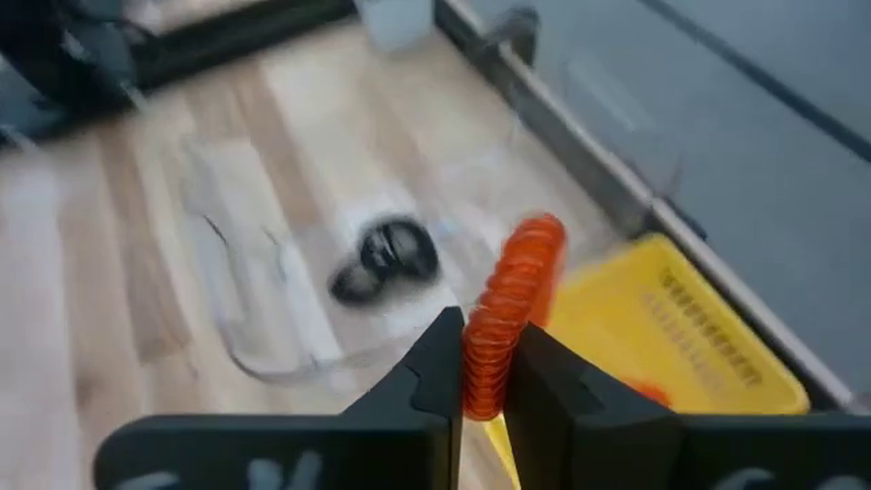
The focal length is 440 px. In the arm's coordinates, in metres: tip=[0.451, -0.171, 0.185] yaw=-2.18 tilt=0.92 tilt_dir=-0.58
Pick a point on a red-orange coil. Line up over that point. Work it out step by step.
Red-orange coil: at (486, 361)
Spot straight below the gripper: (467, 441)
Gap right in the picture: about 0.000 m
Gap up in the picture: about -0.016 m (as if seen from straight overhead; perspective puts the point's pixel above the landing spot)
Picture right, in the arm's axes = (cos(yaw), sin(yaw)) = (cos(-2.18), sin(-2.18)) = (-0.572, -0.820)
Picture up, in the arm's axes = (-sin(yaw), cos(yaw)) = (0.820, -0.572)
Move = gap right * picture right + gap up * picture up = 0.000 * (-0.572, -0.820) + (-0.016) * (0.820, -0.572) = (-0.013, 0.009) m
Target = tip + move = (0.451, -0.171) + (-0.013, 0.009) = (0.438, -0.162) m
Distance to move = sqrt((-0.013)^2 + 0.009^2) = 0.016 m
Already lined up (within 0.02 m)? 0.016 < 0.02, so yes
